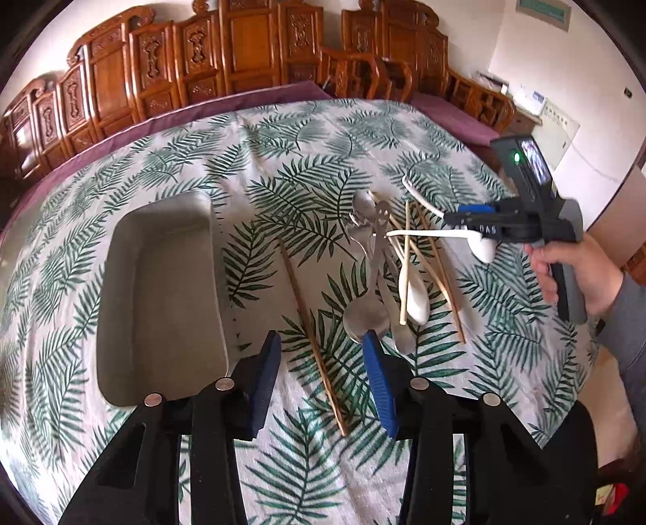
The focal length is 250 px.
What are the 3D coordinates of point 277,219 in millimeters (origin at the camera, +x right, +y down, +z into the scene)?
(-54, -67, 289)

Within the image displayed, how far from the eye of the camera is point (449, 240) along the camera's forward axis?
0.958 ft

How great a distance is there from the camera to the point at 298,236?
276 mm

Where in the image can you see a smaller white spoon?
(416, 299)

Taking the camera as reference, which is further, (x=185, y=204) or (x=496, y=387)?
(x=185, y=204)

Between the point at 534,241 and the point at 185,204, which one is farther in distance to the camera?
the point at 185,204

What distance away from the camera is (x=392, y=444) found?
165 millimetres

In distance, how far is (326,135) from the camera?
16.34 inches

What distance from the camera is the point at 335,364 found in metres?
0.203

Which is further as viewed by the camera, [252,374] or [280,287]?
[280,287]

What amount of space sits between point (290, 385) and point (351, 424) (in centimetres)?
6.1

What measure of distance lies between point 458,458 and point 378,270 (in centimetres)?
21.0

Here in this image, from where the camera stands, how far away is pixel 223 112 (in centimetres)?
73.0

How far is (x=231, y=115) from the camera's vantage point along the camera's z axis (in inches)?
18.02

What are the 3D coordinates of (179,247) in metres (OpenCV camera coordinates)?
(-0.165, -0.031, 0.252)

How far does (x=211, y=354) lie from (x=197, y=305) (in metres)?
0.052

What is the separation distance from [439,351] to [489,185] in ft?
1.245

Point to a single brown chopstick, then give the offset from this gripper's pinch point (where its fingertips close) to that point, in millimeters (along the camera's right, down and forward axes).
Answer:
(311, 335), offset (-10, 19, 85)

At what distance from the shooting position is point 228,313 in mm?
200
